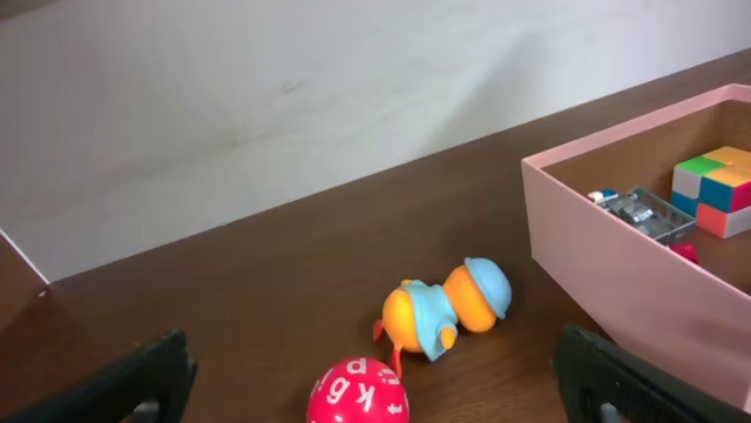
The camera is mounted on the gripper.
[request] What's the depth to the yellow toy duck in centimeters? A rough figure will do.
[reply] about 29 centimetres
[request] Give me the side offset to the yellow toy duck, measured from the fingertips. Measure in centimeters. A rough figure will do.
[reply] right by 4 centimetres
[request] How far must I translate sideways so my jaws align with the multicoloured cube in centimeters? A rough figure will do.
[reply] right by 27 centimetres
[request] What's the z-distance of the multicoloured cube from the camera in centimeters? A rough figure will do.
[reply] about 30 centimetres
